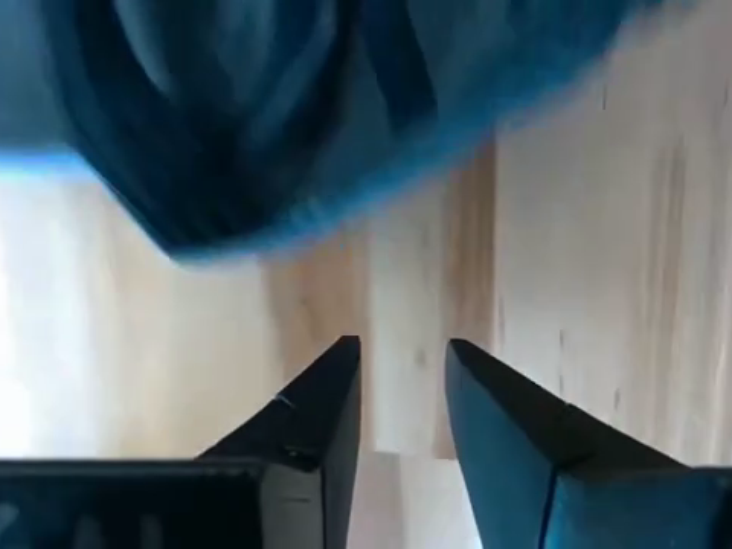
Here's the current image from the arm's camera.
- Camera-to-pixel <269, 163> range? (in metres)
- about 0.186 meters
- What's the depth to pixel <292, 150>? (in metres)
- about 0.185 meters
- Tell me the distance from the viewpoint to the hat seen at <275, 122>. (in metres)
- about 0.182 meters
- Are the camera and pixel <475, 96> separated by more than 0.084 meters? Yes or no?
- yes
- Depth ordering question: pixel <171, 29> in front of pixel <465, 343> relative to the camera? Yes or no?
- no
